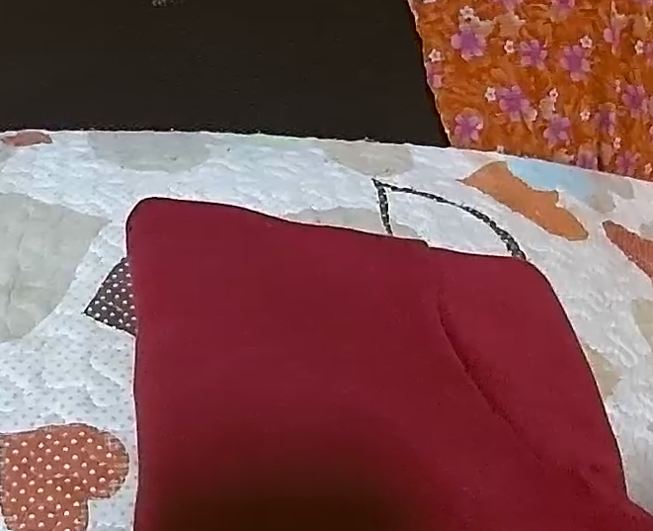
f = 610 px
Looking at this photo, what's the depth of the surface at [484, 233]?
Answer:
42.8 cm.
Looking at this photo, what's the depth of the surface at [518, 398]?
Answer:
21.9 cm.
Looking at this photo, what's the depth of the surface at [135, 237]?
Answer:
25.8 cm.
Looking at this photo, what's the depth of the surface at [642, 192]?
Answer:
58.1 cm.
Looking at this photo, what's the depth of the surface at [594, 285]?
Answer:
41.7 cm.
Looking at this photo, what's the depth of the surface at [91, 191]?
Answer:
37.0 cm.
